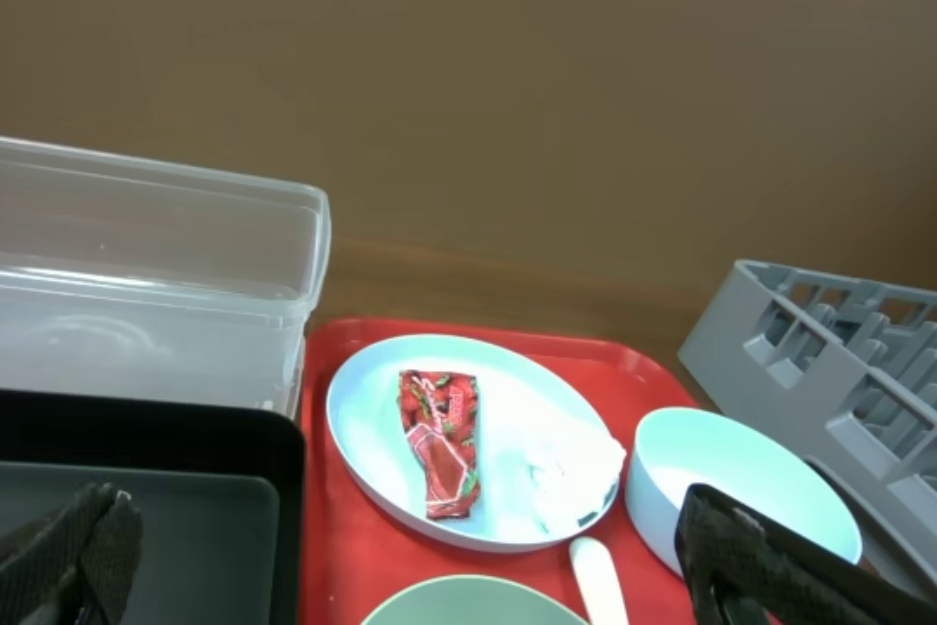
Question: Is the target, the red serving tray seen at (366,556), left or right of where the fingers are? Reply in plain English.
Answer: Horizontally, the red serving tray seen at (366,556) is offset from the gripper to the left.

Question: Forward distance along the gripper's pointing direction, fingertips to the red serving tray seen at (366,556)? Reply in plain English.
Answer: For the fingertips to be even with the red serving tray seen at (366,556), the arm must advance 0.126 meters.

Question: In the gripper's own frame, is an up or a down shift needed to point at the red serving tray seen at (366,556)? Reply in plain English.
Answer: For pointing at the red serving tray seen at (366,556), the required vertical shift in the tool frame is down.

